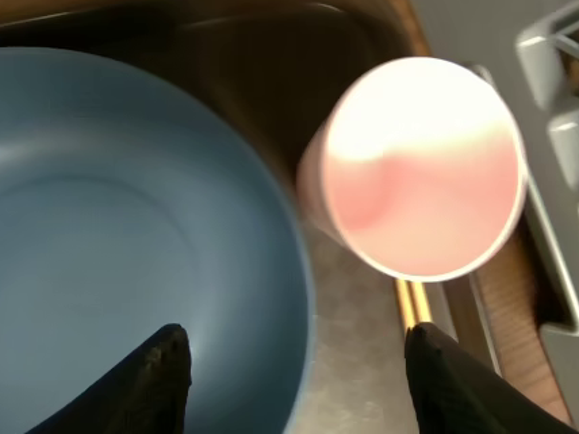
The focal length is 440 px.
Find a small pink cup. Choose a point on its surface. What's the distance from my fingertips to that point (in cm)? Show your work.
Where the fingertips would meet: pixel (294, 346), depth ≈ 9.5 cm
Small pink cup: pixel (411, 179), depth ≈ 20.7 cm
Forward = object depth − fingertip depth = 20.7 − 9.5 = 11.2 cm
Right of the fingertips ≈ 5.4 cm
Down from the fingertips ≈ -3.9 cm
Straight-line distance = √(forward² + right² + down²) = √(11.2² + 5.4² + (-3.9)²) = 13.0 cm
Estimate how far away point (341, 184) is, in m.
0.226
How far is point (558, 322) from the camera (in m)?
0.250
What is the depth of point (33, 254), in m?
0.196
